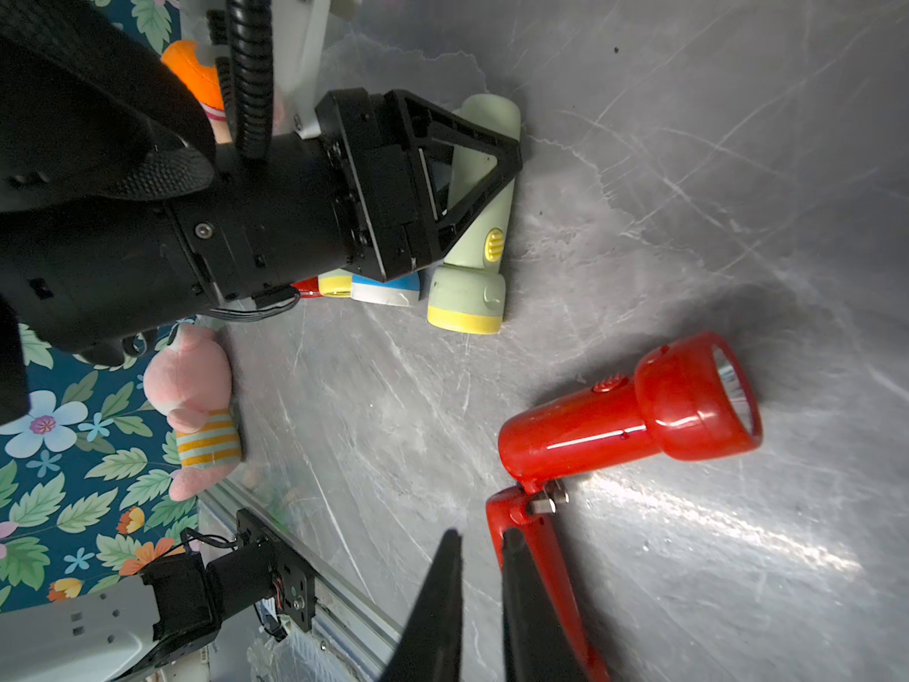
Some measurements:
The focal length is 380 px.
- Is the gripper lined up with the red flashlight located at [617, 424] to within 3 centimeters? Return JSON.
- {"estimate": false}
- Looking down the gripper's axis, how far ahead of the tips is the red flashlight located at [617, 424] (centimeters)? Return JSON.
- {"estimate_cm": 7.0}
